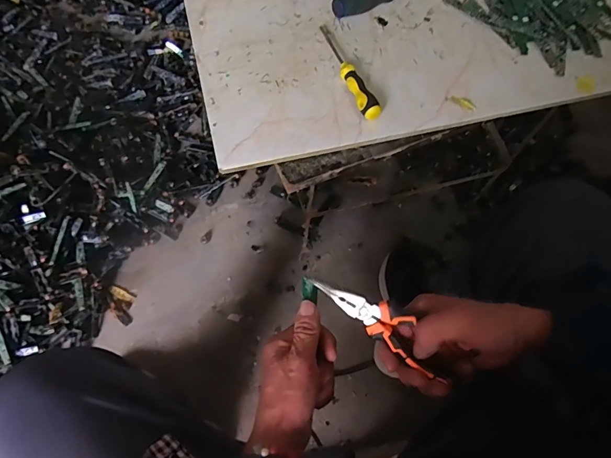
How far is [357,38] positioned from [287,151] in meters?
0.20

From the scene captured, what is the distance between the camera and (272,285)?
0.85 metres

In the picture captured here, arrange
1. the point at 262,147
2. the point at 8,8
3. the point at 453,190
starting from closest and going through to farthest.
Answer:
the point at 262,147 < the point at 453,190 < the point at 8,8

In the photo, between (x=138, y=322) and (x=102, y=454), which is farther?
(x=138, y=322)

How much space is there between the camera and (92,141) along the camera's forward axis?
878 millimetres

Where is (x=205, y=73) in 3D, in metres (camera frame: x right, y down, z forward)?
(-0.121, -0.188, 0.495)

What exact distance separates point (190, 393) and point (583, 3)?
34.38 inches

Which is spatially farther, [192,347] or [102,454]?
[192,347]

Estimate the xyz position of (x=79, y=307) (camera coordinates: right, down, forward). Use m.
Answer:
(-0.427, 0.148, 0.774)

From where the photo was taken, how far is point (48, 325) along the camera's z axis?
2.472 ft

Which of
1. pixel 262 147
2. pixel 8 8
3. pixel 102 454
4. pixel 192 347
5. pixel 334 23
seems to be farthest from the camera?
pixel 8 8

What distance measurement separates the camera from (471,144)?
0.92m

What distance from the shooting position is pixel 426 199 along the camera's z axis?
915 mm

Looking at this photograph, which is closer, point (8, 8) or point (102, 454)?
point (102, 454)

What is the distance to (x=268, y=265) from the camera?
2.838 feet

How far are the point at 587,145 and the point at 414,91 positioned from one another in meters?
0.68

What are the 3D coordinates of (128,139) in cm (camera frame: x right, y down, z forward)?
(-39.4, -19.9, 91.3)

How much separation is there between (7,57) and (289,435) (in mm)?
1135

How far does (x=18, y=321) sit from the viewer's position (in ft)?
2.44

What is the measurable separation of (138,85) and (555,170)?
97.2 cm

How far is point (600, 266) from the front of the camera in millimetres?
394

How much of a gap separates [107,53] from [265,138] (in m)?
0.79

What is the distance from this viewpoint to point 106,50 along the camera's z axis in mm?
1026
